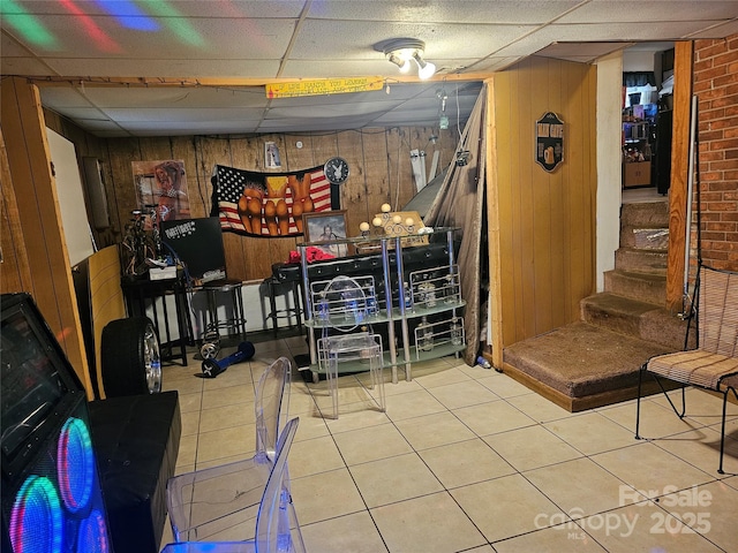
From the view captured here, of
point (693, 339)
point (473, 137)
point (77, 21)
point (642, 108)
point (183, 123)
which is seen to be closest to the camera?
point (77, 21)

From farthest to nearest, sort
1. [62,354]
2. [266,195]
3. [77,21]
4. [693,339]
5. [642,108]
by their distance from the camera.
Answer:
[642,108], [266,195], [693,339], [77,21], [62,354]

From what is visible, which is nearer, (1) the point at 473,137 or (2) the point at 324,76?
(2) the point at 324,76

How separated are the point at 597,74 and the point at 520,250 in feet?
5.18

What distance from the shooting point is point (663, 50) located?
6.60 meters

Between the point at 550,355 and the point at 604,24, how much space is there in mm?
2184

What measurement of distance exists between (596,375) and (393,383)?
1486mm

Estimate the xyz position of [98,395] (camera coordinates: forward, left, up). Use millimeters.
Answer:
(3416, 1942, -857)

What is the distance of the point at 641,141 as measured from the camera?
6.82 meters

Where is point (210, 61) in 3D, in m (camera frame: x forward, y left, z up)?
(2.74, 0.91, 1.24)

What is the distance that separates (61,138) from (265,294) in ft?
8.60

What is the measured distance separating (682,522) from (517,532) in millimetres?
705

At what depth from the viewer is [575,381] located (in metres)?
3.08

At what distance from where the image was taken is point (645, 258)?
395cm

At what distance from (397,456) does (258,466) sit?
0.96 m

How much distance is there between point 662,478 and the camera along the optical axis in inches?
92.2

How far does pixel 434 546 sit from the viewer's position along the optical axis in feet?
6.57

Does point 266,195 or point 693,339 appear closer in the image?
point 693,339

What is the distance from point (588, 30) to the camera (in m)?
2.80

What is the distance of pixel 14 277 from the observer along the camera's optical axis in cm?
285

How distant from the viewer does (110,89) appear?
3234 millimetres

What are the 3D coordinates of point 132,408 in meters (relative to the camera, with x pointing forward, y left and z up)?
(2.77, 1.38, -0.77)

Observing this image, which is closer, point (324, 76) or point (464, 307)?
point (324, 76)
